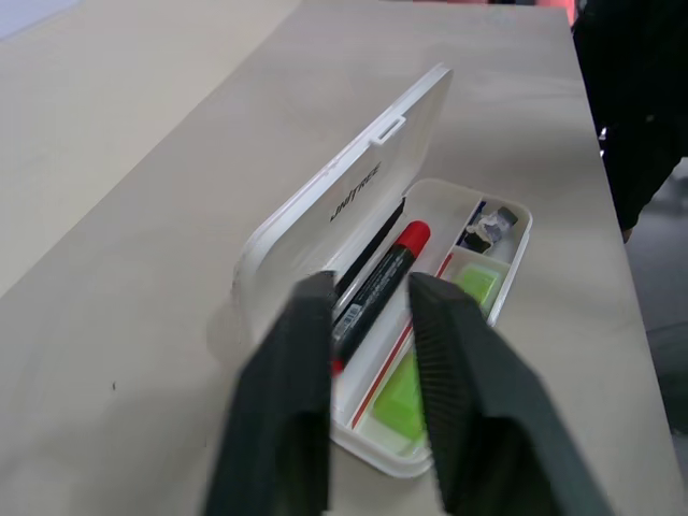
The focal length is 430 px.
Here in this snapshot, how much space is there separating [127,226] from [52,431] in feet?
0.505

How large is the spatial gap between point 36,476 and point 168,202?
0.200 m

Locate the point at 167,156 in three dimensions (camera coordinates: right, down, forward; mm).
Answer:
(-156, -91, 372)

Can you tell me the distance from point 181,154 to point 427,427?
0.357 meters

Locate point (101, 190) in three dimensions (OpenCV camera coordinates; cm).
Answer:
(-19.6, -5.6, 34.0)

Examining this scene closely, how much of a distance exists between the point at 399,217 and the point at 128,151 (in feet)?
0.839

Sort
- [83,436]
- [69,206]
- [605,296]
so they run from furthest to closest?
[69,206] → [605,296] → [83,436]

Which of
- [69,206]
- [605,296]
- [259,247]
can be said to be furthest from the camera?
[69,206]

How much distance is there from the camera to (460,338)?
71mm

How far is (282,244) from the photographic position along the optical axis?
6.48 inches

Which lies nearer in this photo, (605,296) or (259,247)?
(259,247)

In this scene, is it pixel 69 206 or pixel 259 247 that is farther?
pixel 69 206

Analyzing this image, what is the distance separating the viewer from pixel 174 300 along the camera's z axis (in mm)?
256

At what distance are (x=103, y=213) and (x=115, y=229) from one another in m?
0.025

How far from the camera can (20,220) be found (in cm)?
31.5

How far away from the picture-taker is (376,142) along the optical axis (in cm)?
18.3

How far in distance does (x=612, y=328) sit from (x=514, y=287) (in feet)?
0.180

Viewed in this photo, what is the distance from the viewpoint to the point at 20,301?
26.2 centimetres

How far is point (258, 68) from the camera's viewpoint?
0.485 m

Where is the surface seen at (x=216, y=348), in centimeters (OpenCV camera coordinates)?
(-6.9, 4.8, 22.9)

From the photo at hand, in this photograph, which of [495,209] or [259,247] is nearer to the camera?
[259,247]

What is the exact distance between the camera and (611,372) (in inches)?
8.33

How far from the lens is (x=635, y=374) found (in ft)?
0.689
